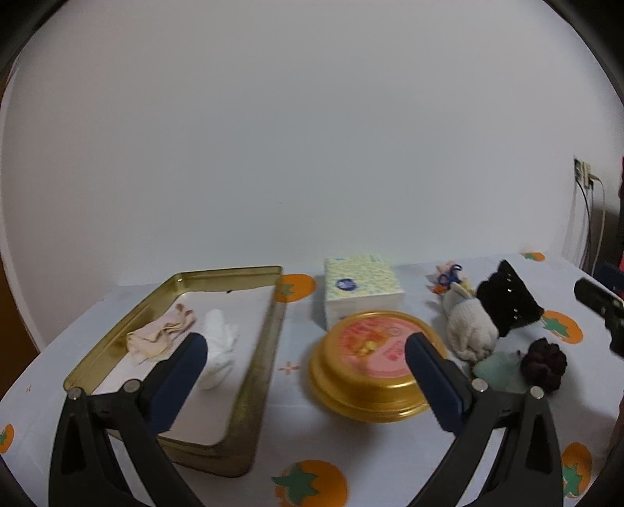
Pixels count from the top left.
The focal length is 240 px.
Operator: whether the small colourful toy at <448, 273> is farther from the viewer than the white cloth at <218, 346>
1. Yes 2. No
Robot: 1.
Operator: Order the black cloth at <507, 304> and the pink cloth at <160, 339> by distance to the camera: which is closest?
1. the pink cloth 2. the black cloth
Robot: 2.
Operator: Farther one, the round gold tin at <374, 358> or the gold tin tray at <230, 273>?
1. the round gold tin 2. the gold tin tray
Robot: 2.
Operator: In three-dimensional space, how far apart are the gold tin tray at <230, 273> and the tissue box at <362, 288>?
1. 11.0cm 2. 5.6cm 3. 2.8cm 4. 21.5cm
Robot: 4.
Operator: So how far away from us is the tissue box at <362, 288> in this picture?
1. 37.6cm 2. 53.6cm 3. 26.4cm 4. 18.6cm
Robot: 3.
Operator: Quick sanity check: point <302, 396> more than 10cm out from the camera?
1. No 2. Yes
Robot: 2.
